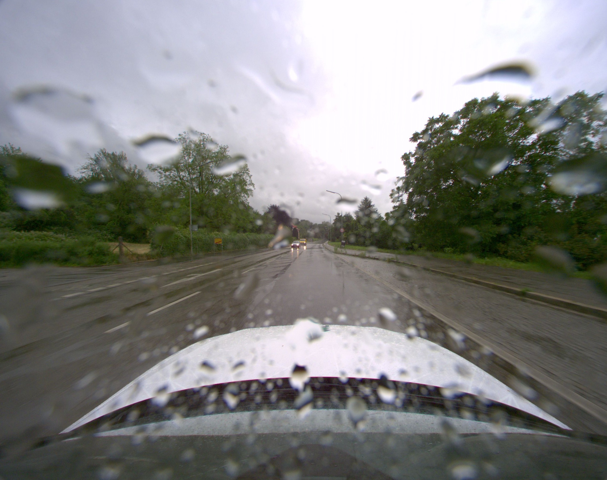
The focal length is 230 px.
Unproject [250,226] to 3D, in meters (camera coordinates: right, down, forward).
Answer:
(-10.46, -2.22, 41.63)

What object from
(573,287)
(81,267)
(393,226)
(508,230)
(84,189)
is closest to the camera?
(573,287)

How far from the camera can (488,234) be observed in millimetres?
13899

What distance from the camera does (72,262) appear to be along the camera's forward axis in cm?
1328

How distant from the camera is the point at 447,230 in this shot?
19.0 meters

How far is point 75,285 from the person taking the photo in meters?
7.52

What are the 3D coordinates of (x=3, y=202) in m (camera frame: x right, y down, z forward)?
(-50.53, -5.86, 37.78)

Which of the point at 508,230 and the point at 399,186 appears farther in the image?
the point at 399,186

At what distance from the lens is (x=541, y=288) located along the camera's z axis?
6053mm

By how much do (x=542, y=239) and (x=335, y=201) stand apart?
81.5 feet

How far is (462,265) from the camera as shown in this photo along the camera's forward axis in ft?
36.0

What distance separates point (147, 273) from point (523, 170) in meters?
23.3

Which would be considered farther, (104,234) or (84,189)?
(84,189)

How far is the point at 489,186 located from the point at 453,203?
2118 millimetres

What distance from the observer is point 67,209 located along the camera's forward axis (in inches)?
1466

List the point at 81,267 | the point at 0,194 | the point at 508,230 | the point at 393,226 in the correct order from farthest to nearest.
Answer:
the point at 0,194 → the point at 393,226 → the point at 508,230 → the point at 81,267

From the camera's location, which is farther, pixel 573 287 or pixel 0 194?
pixel 0 194

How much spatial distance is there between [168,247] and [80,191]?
5866 centimetres

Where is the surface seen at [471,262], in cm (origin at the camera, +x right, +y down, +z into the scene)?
(851, 124, 1182)

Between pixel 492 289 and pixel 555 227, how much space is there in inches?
412

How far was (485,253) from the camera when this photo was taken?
1482 cm

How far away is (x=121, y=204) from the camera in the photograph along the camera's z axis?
161 feet

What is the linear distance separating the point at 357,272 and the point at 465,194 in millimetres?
14363
